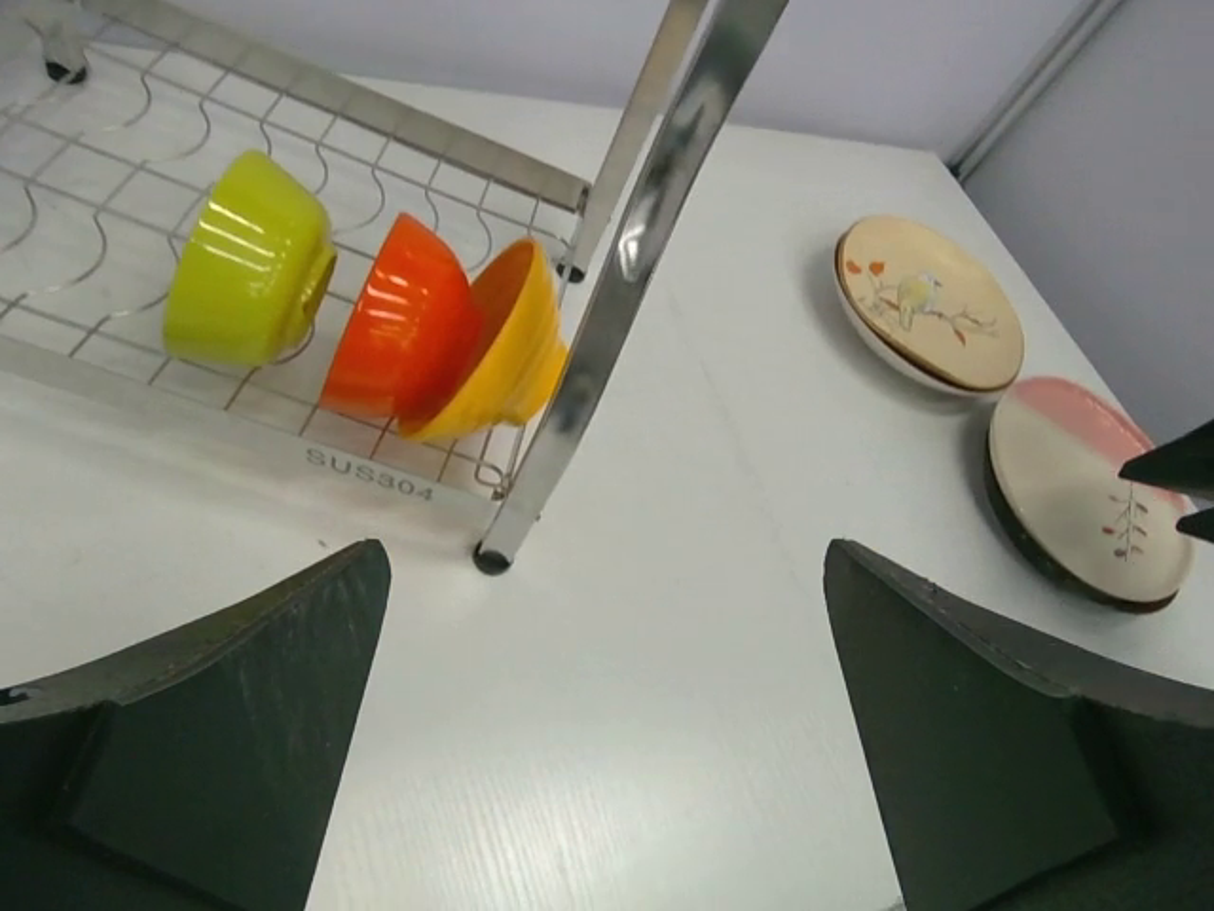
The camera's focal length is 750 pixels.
In the photo, is the plate near [917, 289] further right or further left than the orange bowl near [406, 350]? right
Using the yellow bowl near [251, 283] as the anchor, say whether the plate near [917, 289] is right or left of it in the image. right
To reach the yellow bowl near [251, 283], which is stationary, would the plate near [917, 289] move closer to the camera or farther from the camera? closer
Looking at the orange bowl near [406, 350], would the plate near [917, 289] have to come closer to the camera or go farther from it to end up there? closer
